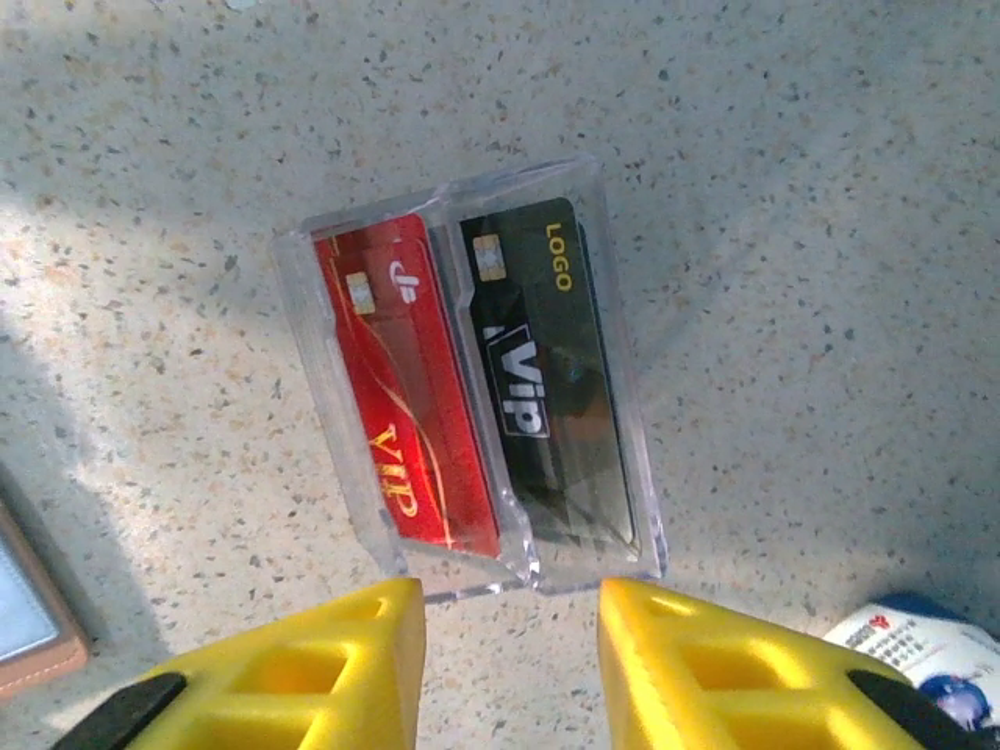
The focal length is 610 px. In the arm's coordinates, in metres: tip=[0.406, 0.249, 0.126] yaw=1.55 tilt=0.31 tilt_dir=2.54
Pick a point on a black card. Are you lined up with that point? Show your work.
Black card: pixel (555, 375)
Where the gripper would land: (466, 468)
Gap right in the image ~ 0.022 m
Gap up in the image ~ 0.023 m
Image right, in the arm's axes = (cos(yaw), sin(yaw)) = (cos(1.55), sin(1.55)) = (0.021, 1.000)
Image up, in the arm's axes = (-sin(yaw), cos(yaw)) = (-1.000, 0.021)
Move = gap right * image right + gap up * image up = 0.022 * (0.021, 1.000) + 0.023 * (-1.000, 0.021) = (-0.023, 0.022) m
New position = tip + move = (0.406, 0.249) + (-0.023, 0.022) = (0.383, 0.271) m
Distance to move = sqrt((-0.023)**2 + 0.022**2) = 0.032 m
Lined up (within 0.02 m)? 0.032 >= 0.02, so no
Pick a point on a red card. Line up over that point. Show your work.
Red card: pixel (399, 391)
Where the gripper would land: (466, 468)
Gap right in the image ~ -0.016 m
Gap up in the image ~ 0.018 m
Image right, in the arm's axes = (cos(yaw), sin(yaw)) = (cos(1.55), sin(1.55)) = (0.021, 1.000)
Image up, in the arm's axes = (-sin(yaw), cos(yaw)) = (-1.000, 0.021)
Move = gap right * image right + gap up * image up = -0.016 * (0.021, 1.000) + 0.018 * (-1.000, 0.021) = (-0.018, -0.016) m
New position = tip + move = (0.406, 0.249) + (-0.018, -0.016) = (0.388, 0.233) m
Distance to move = sqrt((-0.018)**2 + (-0.016)**2) = 0.024 m
Lined up before moving (within 0.02 m)? 0.024 >= 0.02, so no
